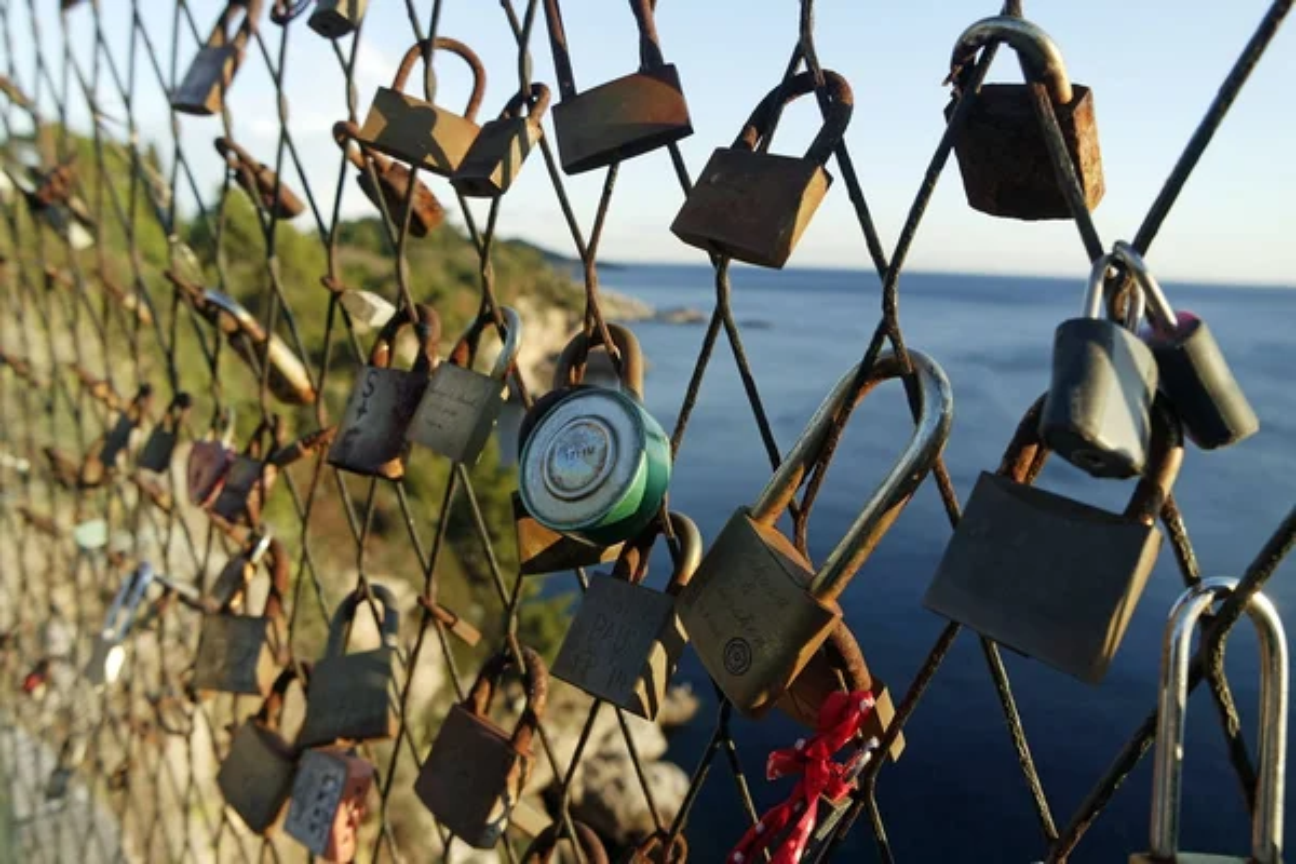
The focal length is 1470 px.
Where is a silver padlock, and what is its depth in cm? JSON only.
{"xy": [467, 394], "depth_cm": 43.9}
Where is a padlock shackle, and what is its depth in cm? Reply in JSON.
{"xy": [888, 487], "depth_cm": 31.9}
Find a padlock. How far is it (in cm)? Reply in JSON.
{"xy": [765, 567], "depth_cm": 33.7}
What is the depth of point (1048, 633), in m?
0.277
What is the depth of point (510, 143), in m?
0.411
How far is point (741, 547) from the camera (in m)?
0.344
